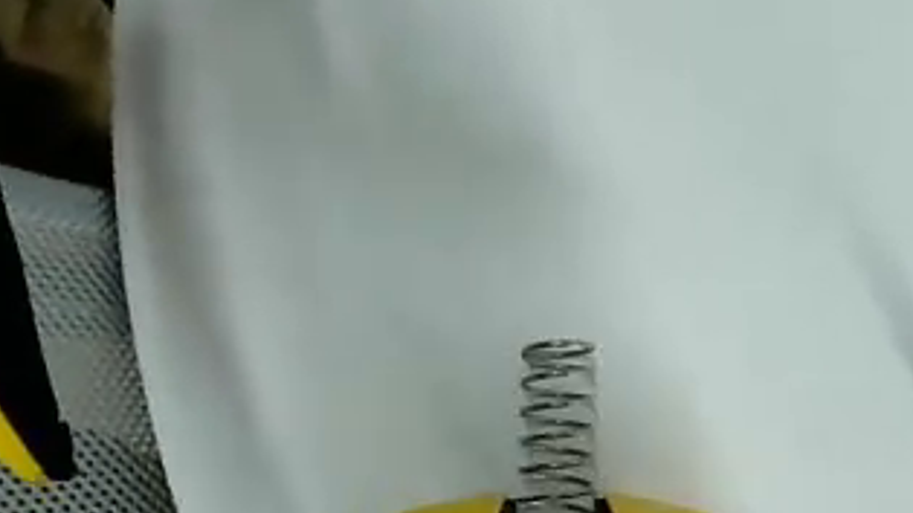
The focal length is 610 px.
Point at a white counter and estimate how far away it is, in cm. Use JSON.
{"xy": [801, 68], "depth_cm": 15.5}
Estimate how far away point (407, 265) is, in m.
0.146
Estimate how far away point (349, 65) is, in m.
0.168
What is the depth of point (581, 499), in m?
0.118
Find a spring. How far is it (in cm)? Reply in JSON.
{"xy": [563, 407], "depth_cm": 13.1}
